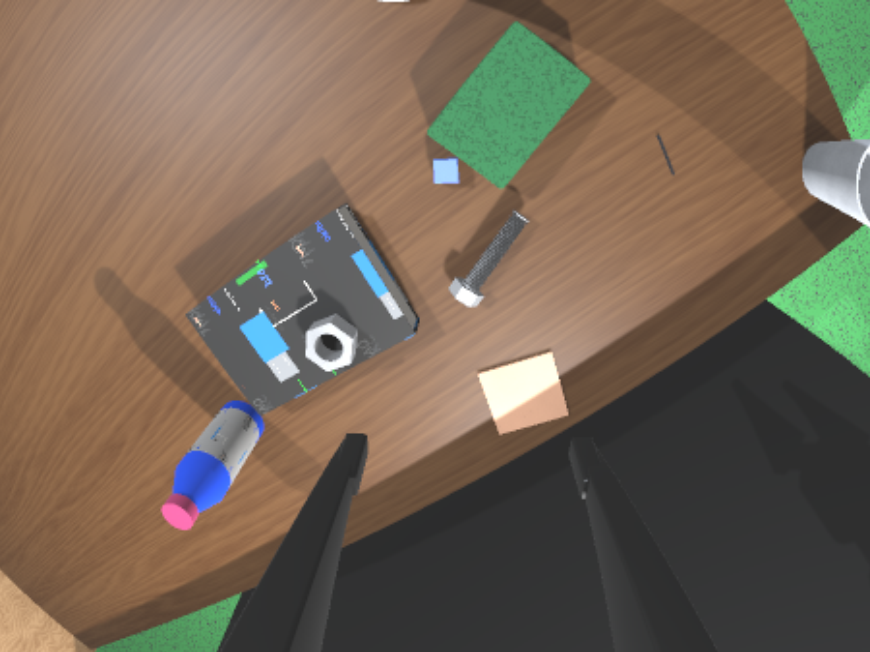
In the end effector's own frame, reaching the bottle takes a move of 8.5 inches to the left, 6.5 inches down and 6.8 inches forward.
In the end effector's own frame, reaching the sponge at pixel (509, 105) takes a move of 1.2 inches to the right, 4.6 inches up and 9.2 inches forward.
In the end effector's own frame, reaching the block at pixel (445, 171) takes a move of 0.6 inches to the left, 2.6 inches up and 10.0 inches forward.
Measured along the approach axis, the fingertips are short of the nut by 8.9 inches.
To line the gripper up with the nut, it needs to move 4.4 inches to the left.
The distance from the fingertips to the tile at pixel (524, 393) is 12.0 inches.
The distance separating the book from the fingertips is 10.9 inches.
